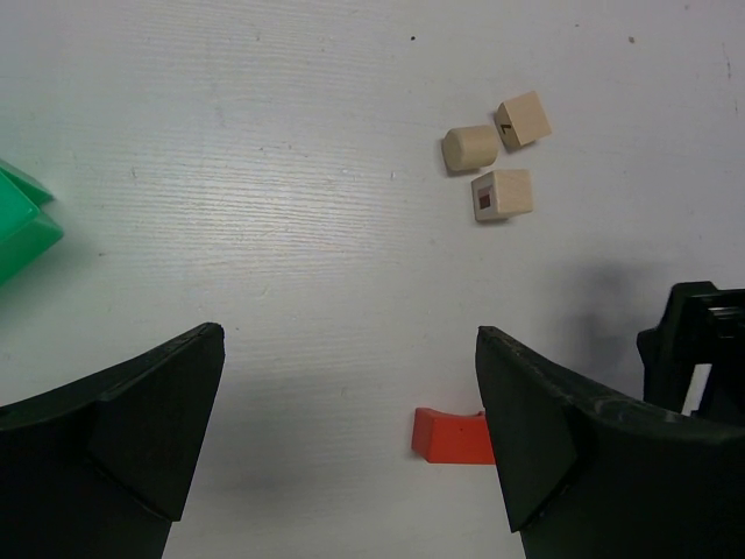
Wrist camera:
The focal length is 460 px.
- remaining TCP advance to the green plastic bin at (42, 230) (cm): 9
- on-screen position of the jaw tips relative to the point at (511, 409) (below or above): above
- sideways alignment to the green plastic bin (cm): left: 16
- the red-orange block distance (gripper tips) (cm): 18
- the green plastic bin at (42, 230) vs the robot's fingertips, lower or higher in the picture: higher
